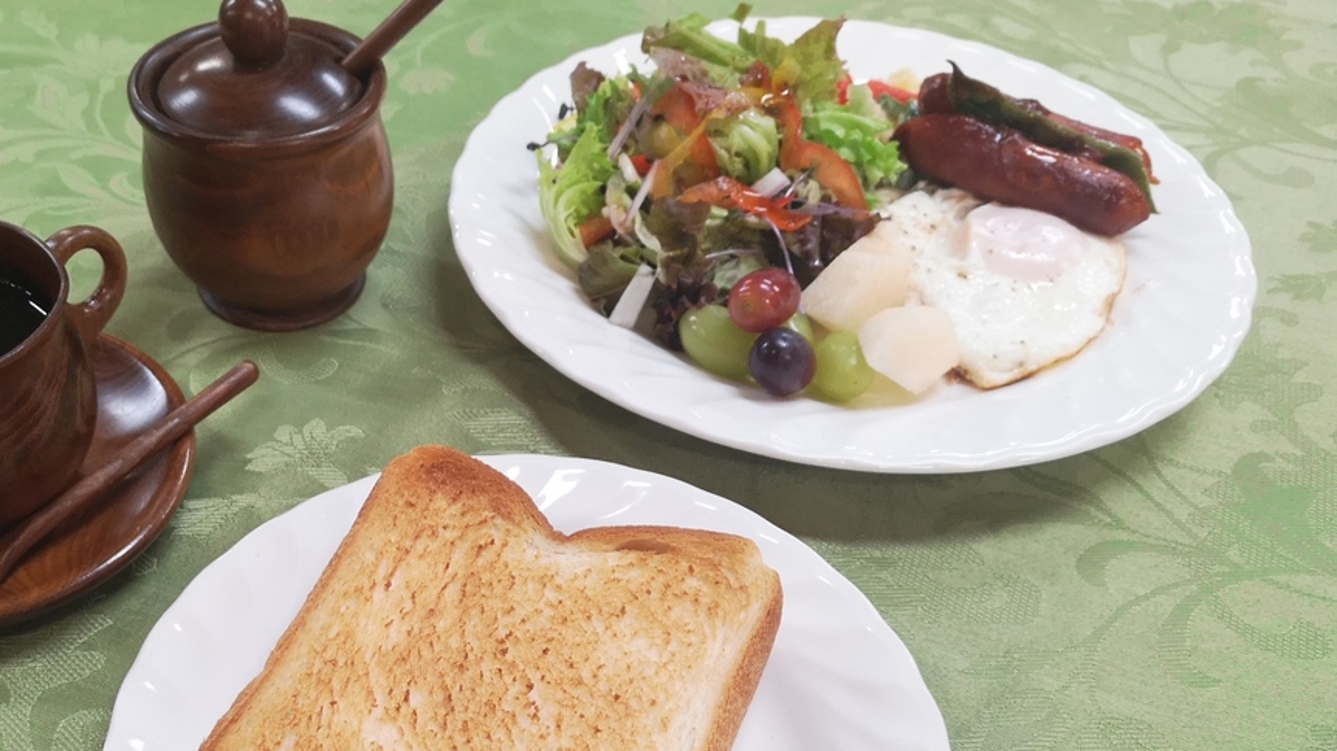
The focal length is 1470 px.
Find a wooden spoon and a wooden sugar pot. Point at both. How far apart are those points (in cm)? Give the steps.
Wooden spoon: pixel (70, 502), depth ≈ 41.1 cm
Wooden sugar pot: pixel (271, 154), depth ≈ 43.4 cm
Offset in the image plane ≈ 11.7 cm
Depth offset = 43.4 - 41.1 = 2.3 cm
Total distance = √(offset in the image plane² + depth offset²) = √(11.7² + 2.3²) = 11.9 cm
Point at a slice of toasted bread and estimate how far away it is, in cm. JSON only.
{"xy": [496, 736], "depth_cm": 34.9}
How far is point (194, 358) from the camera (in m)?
0.489
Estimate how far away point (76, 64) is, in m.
0.609
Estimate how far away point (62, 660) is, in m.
0.399
